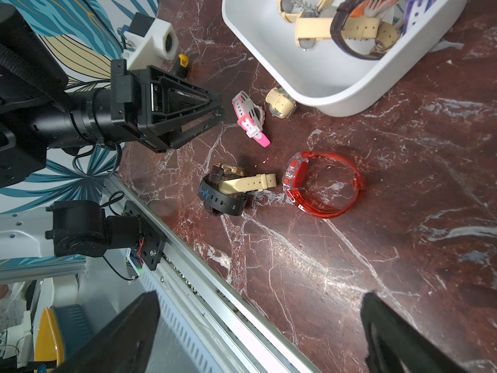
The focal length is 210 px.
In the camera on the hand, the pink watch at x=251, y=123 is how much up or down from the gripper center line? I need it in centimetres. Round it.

3 centimetres up

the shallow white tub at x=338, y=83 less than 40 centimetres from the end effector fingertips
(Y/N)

Y

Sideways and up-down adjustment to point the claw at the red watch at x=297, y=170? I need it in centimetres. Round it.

4 centimetres to the right, 0 centimetres up

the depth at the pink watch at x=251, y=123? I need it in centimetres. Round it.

26 centimetres

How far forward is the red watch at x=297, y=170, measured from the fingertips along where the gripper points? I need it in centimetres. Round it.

14 centimetres

